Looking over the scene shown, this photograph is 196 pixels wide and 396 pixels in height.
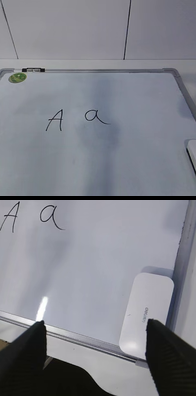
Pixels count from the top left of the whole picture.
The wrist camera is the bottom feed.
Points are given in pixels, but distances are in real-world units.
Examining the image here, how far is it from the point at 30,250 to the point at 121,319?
245mm

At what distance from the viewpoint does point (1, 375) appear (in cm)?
6.9

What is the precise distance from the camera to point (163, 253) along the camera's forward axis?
0.349 m

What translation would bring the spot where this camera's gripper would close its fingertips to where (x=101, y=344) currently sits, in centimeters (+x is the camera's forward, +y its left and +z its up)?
(23.9, -0.9, -6.2)

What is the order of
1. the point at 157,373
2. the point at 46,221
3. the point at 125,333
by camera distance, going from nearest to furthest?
the point at 157,373 → the point at 125,333 → the point at 46,221

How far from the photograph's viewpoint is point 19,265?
43.5 cm

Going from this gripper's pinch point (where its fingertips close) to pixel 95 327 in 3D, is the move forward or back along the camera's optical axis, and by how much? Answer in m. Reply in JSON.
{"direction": "forward", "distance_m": 0.245}

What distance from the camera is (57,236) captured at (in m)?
0.416

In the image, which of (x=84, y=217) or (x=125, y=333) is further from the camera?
(x=84, y=217)

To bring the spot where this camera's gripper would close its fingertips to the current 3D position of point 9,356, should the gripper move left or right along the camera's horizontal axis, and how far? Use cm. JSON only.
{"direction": "left", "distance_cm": 3.3}

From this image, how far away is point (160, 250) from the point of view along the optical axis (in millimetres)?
351

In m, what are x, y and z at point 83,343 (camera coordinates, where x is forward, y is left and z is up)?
(0.371, 0.027, -0.083)

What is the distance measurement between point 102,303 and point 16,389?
0.960 ft

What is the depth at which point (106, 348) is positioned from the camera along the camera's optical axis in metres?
0.355

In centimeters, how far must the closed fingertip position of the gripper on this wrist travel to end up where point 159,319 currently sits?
21.0

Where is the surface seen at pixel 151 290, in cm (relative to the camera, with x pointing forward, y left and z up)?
(32.0, -8.5, 1.1)

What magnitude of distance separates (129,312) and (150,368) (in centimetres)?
20.8

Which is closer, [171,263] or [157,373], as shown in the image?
[157,373]

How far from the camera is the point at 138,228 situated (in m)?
0.368

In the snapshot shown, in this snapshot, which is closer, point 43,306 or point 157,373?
point 157,373

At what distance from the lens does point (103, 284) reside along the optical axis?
373 mm

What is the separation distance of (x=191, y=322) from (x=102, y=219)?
0.816 ft

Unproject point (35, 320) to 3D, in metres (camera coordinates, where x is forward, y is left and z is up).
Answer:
(0.407, 0.127, -0.046)

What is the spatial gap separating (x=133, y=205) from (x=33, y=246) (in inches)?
8.75

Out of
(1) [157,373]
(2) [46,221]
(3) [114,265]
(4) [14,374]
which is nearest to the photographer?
(4) [14,374]

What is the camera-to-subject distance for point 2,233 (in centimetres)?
45.9

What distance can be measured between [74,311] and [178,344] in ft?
0.997
